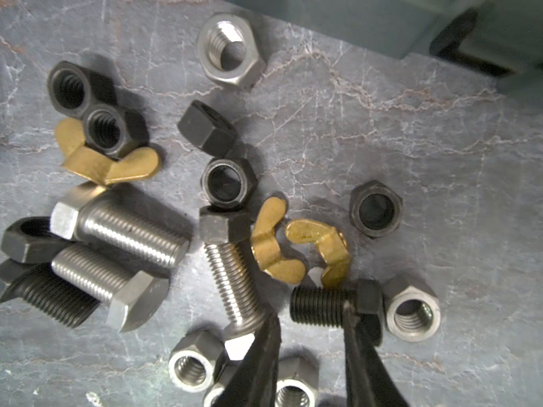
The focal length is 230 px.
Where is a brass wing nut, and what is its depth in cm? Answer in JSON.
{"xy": [106, 171], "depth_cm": 10.2}
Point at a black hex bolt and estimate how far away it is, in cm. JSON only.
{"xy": [316, 306], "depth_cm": 10.4}
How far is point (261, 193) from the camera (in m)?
0.111
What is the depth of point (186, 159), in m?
0.111
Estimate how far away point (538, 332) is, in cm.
11.0
